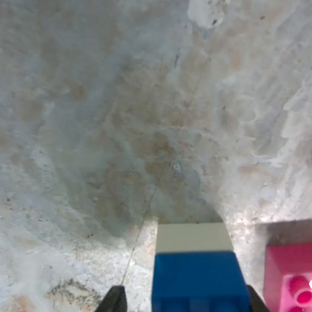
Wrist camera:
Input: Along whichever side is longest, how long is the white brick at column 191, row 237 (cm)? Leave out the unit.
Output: 3.2
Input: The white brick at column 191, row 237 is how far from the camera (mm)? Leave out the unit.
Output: 104
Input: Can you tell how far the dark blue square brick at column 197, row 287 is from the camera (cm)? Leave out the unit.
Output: 8.1
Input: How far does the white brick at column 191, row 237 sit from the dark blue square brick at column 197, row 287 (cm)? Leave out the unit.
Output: 2.5
